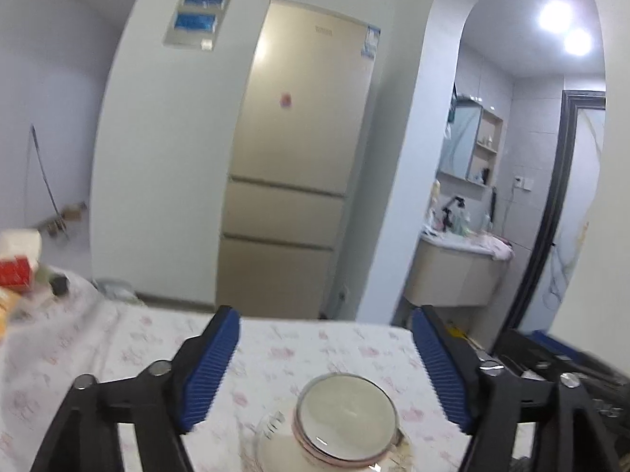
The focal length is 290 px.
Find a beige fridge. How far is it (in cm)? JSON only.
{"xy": [301, 117], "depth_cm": 114.4}
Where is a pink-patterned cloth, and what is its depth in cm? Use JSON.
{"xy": [261, 377], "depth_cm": 46.3}
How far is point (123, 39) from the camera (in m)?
1.161
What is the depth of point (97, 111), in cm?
251.0
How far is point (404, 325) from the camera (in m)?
2.218
